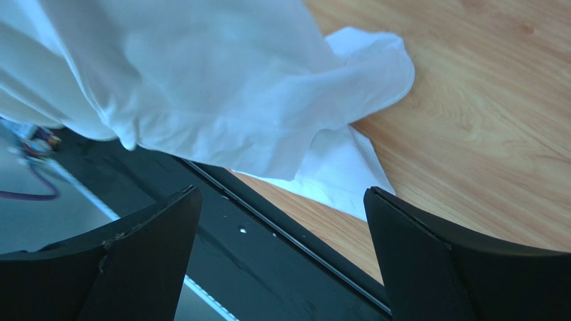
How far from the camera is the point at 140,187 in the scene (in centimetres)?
37.1

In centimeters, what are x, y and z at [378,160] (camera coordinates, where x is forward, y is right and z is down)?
(27.9, 9.4, 0.1)

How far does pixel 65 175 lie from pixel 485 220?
516 millimetres

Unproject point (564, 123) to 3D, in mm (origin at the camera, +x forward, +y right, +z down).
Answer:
(234, 232, -30)

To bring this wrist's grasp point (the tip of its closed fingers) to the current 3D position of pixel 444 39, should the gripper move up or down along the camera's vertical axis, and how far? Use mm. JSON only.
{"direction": "up", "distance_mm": 124}

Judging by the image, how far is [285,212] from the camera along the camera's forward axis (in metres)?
0.317

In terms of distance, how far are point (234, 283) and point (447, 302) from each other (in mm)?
303

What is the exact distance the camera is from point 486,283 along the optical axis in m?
0.060

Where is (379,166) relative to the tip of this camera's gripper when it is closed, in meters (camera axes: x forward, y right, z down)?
(0.129, 0.096, -0.011)

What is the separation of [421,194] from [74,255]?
275 millimetres

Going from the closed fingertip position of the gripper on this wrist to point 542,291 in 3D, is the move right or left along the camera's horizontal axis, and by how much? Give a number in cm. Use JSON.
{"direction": "right", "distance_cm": 4.7}

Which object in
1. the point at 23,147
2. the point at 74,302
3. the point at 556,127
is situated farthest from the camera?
the point at 23,147

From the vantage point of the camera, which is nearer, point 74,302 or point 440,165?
point 74,302

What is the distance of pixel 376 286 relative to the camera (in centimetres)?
29.4

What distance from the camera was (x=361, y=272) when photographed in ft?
0.976

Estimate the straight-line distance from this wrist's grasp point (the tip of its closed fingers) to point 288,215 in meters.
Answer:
0.172

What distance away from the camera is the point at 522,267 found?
51 mm

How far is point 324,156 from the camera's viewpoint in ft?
0.940

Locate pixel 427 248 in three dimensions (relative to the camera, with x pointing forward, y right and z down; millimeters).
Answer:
(85, 43, 26)

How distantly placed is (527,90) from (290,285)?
29.1 cm

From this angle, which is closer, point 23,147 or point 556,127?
point 556,127

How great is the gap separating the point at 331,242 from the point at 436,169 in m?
0.126

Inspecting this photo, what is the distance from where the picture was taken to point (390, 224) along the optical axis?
0.114 metres

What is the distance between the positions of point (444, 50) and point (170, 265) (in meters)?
0.276

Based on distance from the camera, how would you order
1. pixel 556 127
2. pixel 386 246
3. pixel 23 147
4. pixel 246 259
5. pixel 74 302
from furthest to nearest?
pixel 23 147 > pixel 246 259 > pixel 556 127 > pixel 386 246 > pixel 74 302

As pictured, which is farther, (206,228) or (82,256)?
(206,228)

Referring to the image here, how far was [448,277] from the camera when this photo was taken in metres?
0.074
